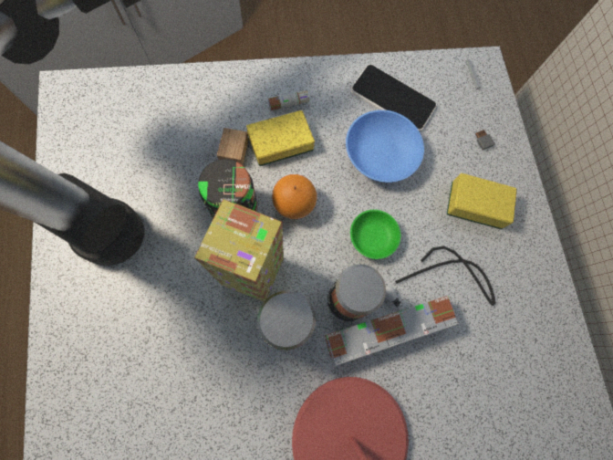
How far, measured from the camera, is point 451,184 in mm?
694

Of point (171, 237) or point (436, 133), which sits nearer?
point (171, 237)

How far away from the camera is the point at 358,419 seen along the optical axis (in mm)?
570

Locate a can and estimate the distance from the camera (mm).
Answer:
(357, 293), 516 mm

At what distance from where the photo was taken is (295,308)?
1.704 ft

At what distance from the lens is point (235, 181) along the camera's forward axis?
1.877ft

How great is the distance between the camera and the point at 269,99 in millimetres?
705

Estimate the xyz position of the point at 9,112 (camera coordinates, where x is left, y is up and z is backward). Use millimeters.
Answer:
(1161, 460, -1692)

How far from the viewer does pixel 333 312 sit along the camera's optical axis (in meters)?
0.61

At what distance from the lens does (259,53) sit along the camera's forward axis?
183.0cm

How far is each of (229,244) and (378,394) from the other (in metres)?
0.32

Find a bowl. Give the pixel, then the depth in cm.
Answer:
[375, 234], 66.3 cm

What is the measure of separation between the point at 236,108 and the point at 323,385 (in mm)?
479

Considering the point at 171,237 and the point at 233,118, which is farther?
the point at 233,118

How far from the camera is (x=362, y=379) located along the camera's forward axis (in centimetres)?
58.9

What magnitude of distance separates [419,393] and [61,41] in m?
1.50

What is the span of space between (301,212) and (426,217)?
0.22m

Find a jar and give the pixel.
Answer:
[226,185]

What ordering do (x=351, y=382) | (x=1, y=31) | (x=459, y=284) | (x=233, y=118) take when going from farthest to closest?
1. (x=233, y=118)
2. (x=459, y=284)
3. (x=351, y=382)
4. (x=1, y=31)

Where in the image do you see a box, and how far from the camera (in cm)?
[390, 330], 58.7 cm

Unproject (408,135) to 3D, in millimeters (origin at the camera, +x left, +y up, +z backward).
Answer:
(-178, 165, -702)
